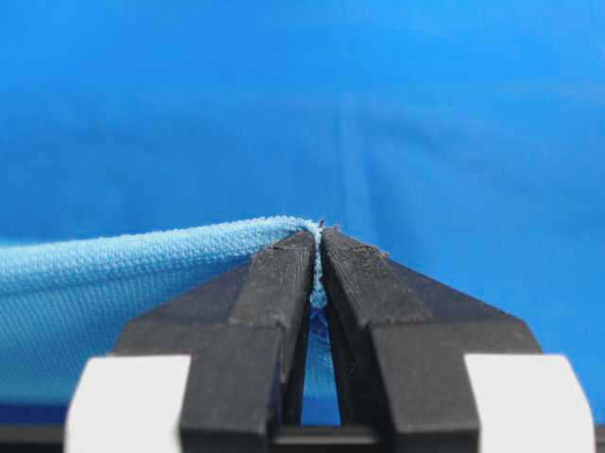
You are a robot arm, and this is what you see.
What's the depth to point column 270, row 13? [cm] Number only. 34.3
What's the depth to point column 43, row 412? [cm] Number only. 21.7
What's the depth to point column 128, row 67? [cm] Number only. 31.7
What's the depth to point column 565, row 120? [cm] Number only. 30.7
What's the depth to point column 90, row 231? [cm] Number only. 26.3
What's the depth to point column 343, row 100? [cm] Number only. 30.9
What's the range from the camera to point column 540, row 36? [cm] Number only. 34.0
